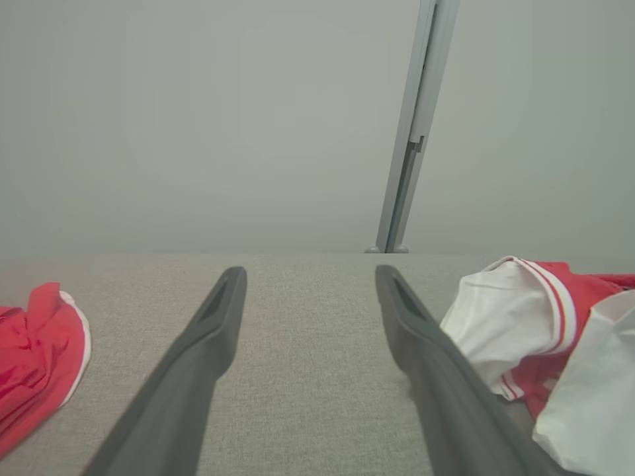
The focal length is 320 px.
For the white sleeves at pixel (x=561, y=310) versus the spot at (x=360, y=88), the deeper object is the spot at (x=360, y=88).
Relative to the camera, the spot at (x=76, y=188) sits at a depth of 580mm.
Measured from the camera, the spot at (x=581, y=41) is 644mm away.
The distance from the white sleeves at pixel (x=561, y=310) to the spot at (x=333, y=55) is 551mm.
